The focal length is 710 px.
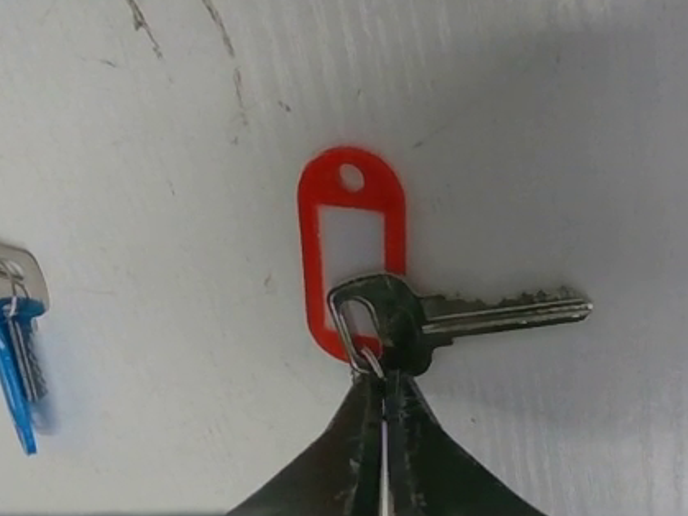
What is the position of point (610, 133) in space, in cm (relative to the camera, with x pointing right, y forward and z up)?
(4.5, 11.7, 2.1)

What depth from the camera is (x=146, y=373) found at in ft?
0.63

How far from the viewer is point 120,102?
0.517 ft

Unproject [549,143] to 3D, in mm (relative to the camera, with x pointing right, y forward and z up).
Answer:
(36, 122, 20)

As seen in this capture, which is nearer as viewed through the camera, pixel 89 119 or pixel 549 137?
pixel 549 137

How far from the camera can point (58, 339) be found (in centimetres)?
20.1

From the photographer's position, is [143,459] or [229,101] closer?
[229,101]

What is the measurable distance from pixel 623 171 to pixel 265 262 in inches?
3.07

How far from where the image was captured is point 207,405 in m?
0.19

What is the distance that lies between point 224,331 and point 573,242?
0.09 meters

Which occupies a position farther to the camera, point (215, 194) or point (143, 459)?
point (143, 459)

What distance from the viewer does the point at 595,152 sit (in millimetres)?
119

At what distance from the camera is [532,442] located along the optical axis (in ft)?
0.49

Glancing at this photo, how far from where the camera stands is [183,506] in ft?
0.69

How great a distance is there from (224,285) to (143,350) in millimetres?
38

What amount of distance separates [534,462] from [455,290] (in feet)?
0.14

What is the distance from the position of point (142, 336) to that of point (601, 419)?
0.12m

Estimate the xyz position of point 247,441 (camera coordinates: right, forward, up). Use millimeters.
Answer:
(-25, 186, -48)

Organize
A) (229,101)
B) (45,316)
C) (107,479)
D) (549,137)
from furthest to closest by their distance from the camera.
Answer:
(107,479) > (45,316) > (229,101) > (549,137)

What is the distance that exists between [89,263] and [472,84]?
10.9 centimetres

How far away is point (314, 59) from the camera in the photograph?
0.441ft

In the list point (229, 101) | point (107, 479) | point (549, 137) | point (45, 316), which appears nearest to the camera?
point (549, 137)

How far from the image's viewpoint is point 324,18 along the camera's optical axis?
0.13 meters
